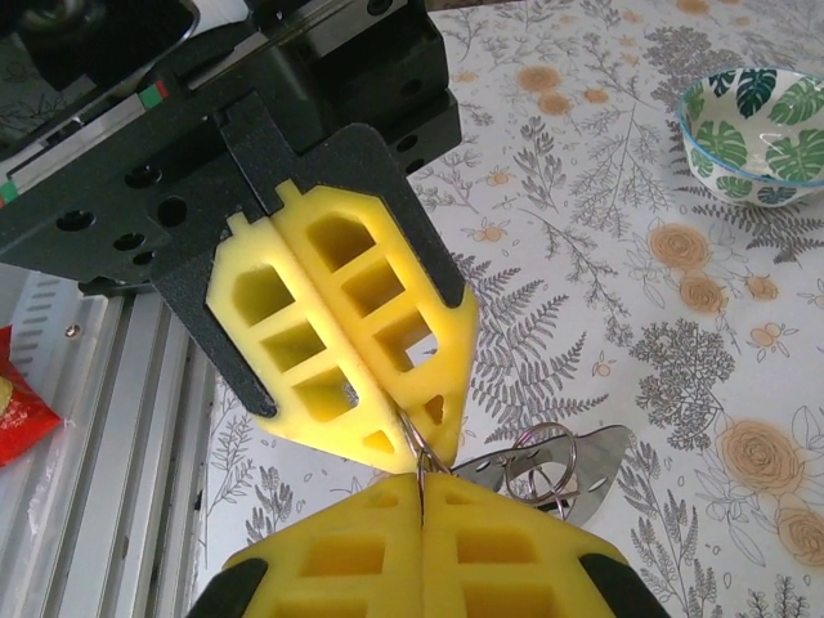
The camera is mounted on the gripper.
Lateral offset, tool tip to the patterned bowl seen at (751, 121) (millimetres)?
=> Right 258 mm
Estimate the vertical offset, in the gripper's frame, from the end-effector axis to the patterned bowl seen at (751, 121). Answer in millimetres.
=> Up 41 mm
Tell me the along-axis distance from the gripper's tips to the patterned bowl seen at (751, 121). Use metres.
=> 0.33 m
